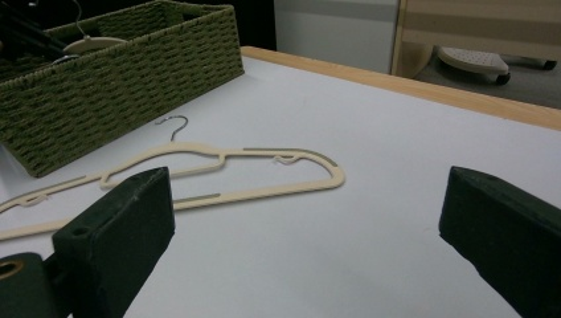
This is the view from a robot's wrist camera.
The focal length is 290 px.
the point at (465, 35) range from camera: 121.6 centimetres.
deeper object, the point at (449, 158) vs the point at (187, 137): The point at (187, 137).
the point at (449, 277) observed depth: 21.8 centimetres.
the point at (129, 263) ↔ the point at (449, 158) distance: 33.7 centimetres.
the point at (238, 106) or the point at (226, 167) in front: The point at (226, 167).
